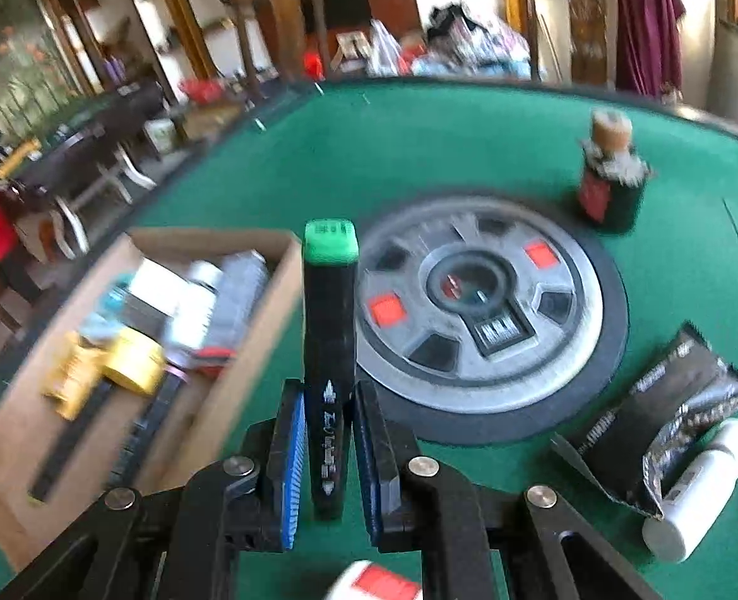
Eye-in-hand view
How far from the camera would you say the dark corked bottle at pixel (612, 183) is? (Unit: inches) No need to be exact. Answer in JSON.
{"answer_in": 9}

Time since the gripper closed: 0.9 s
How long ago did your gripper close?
0.9 seconds ago

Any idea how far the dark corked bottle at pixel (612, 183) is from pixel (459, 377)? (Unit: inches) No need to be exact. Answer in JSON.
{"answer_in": 7}

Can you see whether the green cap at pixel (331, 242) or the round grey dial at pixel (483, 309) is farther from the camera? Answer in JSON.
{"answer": "round grey dial"}

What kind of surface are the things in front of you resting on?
They are on a green tabletop with a dark edge.

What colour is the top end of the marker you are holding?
Bright green

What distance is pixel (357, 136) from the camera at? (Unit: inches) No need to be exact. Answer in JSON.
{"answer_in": 18}

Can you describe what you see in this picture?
A gripper holds a dark marker upright over a table, with an open box of assorted items on the left, a round grey disc behind it, and a dark packet and a white bottle on the right.

